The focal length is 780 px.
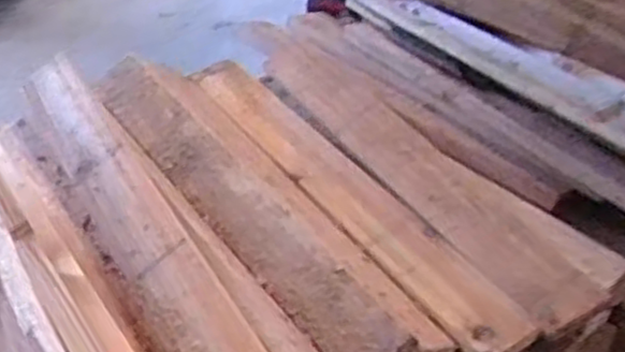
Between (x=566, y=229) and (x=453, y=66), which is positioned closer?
(x=566, y=229)

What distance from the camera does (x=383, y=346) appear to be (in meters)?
0.62

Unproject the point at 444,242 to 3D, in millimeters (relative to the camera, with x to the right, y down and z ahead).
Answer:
(124, 62, 740)

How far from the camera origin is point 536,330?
2.139 feet

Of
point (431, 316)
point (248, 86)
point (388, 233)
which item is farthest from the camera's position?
point (248, 86)

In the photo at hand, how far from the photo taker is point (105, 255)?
0.71 metres

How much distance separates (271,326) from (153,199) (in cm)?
16.7

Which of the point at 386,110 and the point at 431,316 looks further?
the point at 386,110

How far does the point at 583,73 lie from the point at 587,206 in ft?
0.47

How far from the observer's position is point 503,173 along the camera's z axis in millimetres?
795

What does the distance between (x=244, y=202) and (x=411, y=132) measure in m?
0.22

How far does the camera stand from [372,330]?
24.63 inches

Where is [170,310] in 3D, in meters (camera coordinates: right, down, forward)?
(-0.116, 0.110, 0.635)

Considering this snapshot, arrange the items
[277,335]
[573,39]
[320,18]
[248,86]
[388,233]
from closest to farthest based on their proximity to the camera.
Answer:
[277,335], [388,233], [573,39], [248,86], [320,18]

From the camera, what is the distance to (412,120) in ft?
2.85

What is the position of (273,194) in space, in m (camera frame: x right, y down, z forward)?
(-0.037, 0.018, 0.744)

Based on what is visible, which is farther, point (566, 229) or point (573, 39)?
point (573, 39)

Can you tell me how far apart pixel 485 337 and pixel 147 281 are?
0.29 meters

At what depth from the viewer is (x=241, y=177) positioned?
764 millimetres

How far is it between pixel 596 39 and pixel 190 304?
508 mm

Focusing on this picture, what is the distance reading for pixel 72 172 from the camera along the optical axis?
0.75 meters

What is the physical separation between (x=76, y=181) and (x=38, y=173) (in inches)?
2.96

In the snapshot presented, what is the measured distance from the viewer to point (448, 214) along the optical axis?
76.6cm
